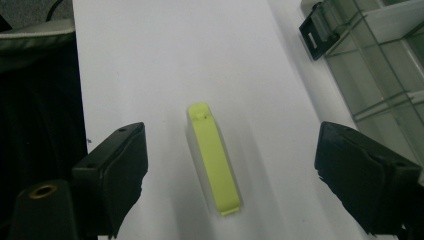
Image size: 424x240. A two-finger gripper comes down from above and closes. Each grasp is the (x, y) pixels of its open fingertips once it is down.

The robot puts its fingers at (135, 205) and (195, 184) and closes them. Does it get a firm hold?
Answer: No

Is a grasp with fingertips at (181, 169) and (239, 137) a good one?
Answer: Yes

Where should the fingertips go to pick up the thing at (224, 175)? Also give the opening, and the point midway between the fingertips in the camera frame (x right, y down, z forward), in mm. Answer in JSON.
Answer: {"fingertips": [[183, 162], [240, 145]], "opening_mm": 36, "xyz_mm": [0, 21, 132]}

